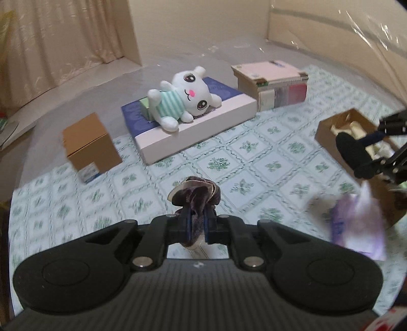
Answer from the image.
Input: farther from camera: the velvet scrunchie at column 195, row 194 or the tablecloth at column 229, row 162?
Options: the velvet scrunchie | the tablecloth
Output: the tablecloth
Input: In this picture, how far from the camera is the spot at pixel column 131, row 60?
Options: 1318 mm | 1864 mm
Output: 1318 mm
Input: Please report how much more distance separates the camera from the spot at pixel column 251, row 24 than from the spot at pixel column 320, row 219.
Options: 2047 mm | 4324 mm | 969 mm
Output: 969 mm
Input: Estimate the camera's range to the spot at pixel column 342, row 162.
Options: 1634 mm | 791 mm | 186 mm | 383 mm
Output: 383 mm
Input: In this picture, how far from the camera is the spot at pixel column 165, row 118?
Options: 219 mm | 109 mm | 441 mm | 54 mm
Output: 441 mm
Input: What's the distance to the spot at pixel column 146, row 8 from the camera position?
Options: 869 mm | 1876 mm
Output: 869 mm
Input: Distance from camera to the spot at pixel column 239, row 192: does it exceed 200 mm?
Options: No | Yes
Output: Yes
